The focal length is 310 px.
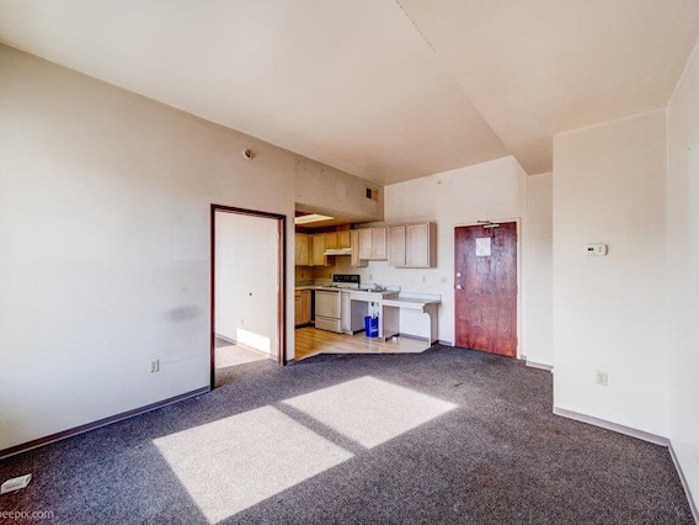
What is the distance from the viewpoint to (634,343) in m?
2.51

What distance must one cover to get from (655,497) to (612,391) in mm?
910

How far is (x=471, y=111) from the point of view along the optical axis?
123 inches

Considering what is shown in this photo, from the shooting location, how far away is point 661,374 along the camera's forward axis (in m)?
2.42

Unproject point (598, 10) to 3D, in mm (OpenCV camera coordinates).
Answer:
(1213, -1227, 1520)

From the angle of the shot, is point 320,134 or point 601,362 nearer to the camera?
point 601,362

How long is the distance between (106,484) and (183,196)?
244 centimetres

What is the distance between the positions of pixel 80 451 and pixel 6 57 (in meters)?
2.99

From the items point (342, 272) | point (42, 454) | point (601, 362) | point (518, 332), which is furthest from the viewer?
point (342, 272)

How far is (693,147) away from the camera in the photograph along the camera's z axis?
178cm

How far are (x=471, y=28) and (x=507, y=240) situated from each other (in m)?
3.60

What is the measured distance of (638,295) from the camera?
2.50 meters

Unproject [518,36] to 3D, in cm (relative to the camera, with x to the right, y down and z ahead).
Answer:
(91, -122, 168)

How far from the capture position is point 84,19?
1981mm

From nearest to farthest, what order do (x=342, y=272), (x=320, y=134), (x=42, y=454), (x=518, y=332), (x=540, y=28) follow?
(x=540, y=28)
(x=42, y=454)
(x=320, y=134)
(x=518, y=332)
(x=342, y=272)

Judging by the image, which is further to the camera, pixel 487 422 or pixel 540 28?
pixel 487 422

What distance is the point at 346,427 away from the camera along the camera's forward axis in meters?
2.63

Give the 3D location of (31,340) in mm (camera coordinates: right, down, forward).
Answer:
(-2431, 597, 2302)

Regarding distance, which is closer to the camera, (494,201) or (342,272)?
(494,201)

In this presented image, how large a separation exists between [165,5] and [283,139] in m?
2.04

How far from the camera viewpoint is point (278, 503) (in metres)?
1.78

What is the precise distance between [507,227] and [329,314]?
363 cm

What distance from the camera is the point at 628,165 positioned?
2542 millimetres
